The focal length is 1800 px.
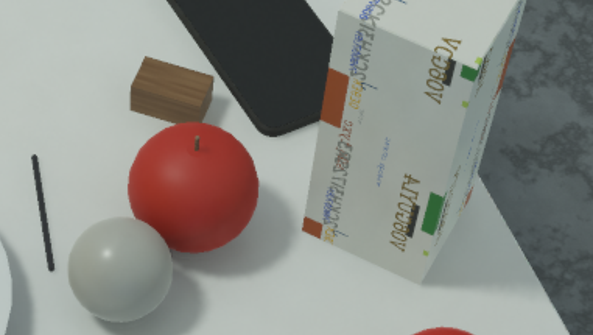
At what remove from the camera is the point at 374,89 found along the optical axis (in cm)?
90.6

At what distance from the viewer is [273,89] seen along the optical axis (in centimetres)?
107.3

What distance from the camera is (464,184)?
99.7 cm

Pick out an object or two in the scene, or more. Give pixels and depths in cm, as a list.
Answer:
- phone [249, 27]: 110.2 cm
- ball [120, 268]: 92.9 cm
- block [170, 92]: 104.6 cm

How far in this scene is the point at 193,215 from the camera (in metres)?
0.96

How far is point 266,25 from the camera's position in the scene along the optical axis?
3.623 ft

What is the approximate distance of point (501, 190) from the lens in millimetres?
1883
